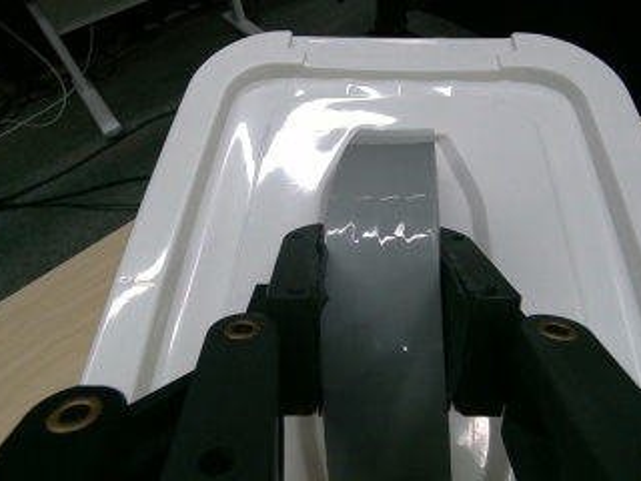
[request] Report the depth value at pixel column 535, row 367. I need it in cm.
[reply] 6.4 cm
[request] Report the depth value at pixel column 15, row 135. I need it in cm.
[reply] 176.5 cm
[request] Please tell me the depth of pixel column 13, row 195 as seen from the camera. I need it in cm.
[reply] 154.5 cm
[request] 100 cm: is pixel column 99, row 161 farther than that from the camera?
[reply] yes
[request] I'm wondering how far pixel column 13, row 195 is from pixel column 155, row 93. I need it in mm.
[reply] 666 mm
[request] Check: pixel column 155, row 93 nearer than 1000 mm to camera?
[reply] no
